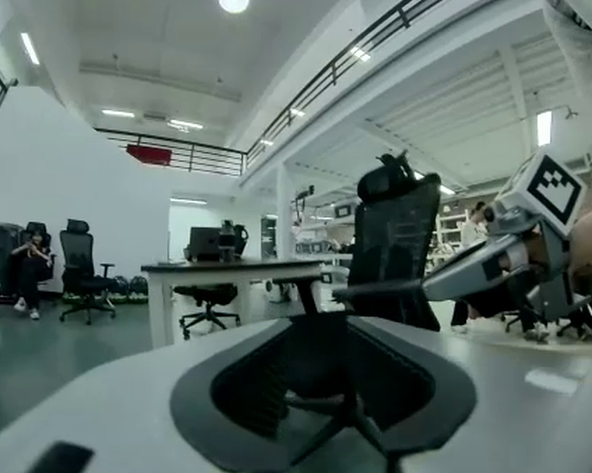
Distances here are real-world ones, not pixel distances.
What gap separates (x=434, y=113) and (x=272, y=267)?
2.998m

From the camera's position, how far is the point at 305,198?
3.072m

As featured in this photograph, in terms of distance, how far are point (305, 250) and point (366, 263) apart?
219.7 centimetres

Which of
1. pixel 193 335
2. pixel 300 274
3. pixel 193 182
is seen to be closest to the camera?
pixel 300 274

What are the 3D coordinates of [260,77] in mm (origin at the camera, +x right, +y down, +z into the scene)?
(-1121, -4590, 5146)

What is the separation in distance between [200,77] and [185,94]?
38.19 inches

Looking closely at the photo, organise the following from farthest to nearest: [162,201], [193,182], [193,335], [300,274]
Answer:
[193,182]
[162,201]
[193,335]
[300,274]

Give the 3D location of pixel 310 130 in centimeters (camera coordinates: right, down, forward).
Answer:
(19.9, -155.4, 285.0)

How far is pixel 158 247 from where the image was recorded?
3367 millimetres

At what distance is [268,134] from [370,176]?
15.857 feet

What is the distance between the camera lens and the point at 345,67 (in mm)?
2621

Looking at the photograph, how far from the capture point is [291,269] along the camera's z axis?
0.973m

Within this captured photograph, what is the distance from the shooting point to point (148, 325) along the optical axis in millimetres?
1893

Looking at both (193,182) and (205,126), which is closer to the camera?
(193,182)

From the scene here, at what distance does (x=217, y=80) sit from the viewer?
5329 millimetres

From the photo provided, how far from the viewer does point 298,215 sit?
127.75 inches

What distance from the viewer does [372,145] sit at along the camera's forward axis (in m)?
3.384

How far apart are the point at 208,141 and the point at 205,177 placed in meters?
4.491

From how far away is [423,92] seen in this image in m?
1.918

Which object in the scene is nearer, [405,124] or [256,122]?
[405,124]

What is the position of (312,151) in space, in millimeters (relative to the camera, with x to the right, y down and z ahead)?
(247, -1370, 3208)

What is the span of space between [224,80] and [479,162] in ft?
23.906

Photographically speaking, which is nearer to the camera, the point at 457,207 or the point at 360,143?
the point at 360,143
